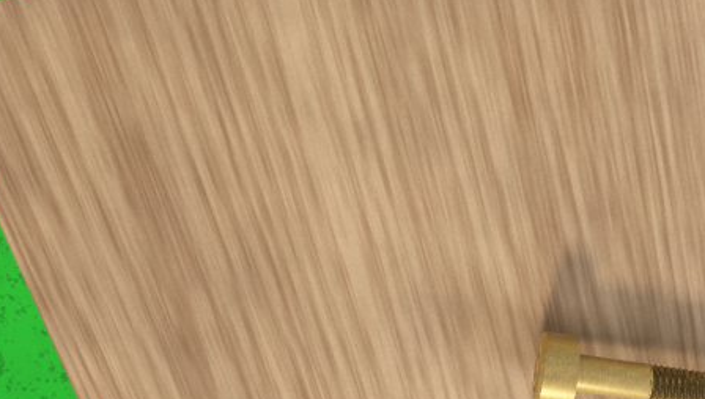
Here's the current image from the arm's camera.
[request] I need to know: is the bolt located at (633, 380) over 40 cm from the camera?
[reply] no
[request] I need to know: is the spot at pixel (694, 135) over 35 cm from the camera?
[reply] no
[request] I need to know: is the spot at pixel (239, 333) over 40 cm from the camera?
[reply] no
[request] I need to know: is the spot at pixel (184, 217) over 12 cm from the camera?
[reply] yes
